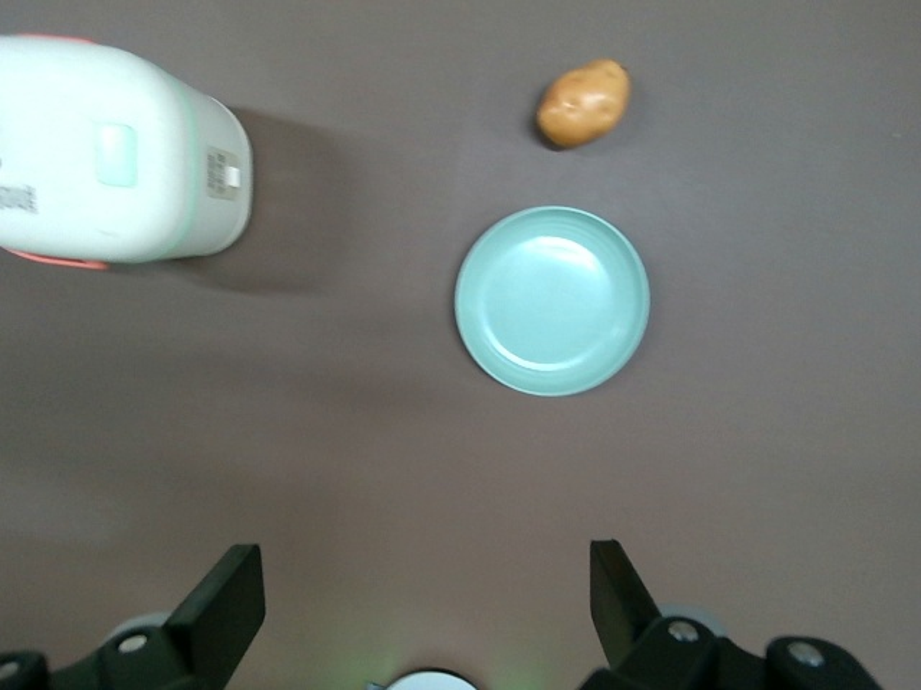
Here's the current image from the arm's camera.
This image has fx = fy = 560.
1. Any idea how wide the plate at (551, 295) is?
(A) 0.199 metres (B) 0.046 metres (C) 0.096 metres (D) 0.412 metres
(A)
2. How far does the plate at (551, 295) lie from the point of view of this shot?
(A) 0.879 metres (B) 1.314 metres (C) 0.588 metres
(C)
